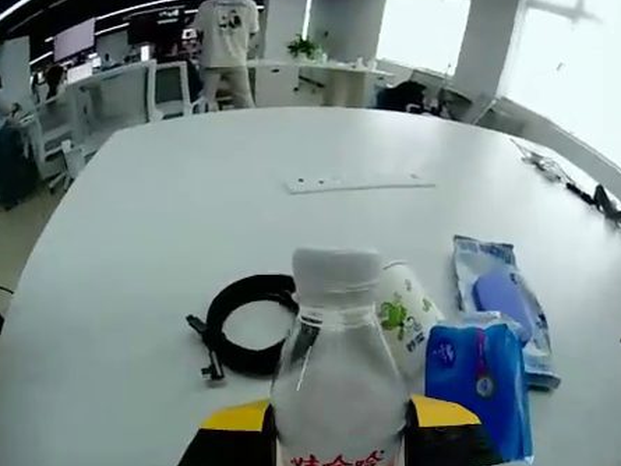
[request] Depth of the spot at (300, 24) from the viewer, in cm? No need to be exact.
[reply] approx. 445 centimeters
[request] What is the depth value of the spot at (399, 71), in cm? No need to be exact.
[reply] approx. 342 centimeters
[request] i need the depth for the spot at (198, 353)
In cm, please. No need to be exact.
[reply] approx. 23 centimeters
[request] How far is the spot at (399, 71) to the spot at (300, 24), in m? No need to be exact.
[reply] approx. 2.39 meters
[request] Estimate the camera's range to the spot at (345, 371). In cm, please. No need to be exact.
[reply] approx. 8 centimeters
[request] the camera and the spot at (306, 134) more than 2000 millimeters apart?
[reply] nope
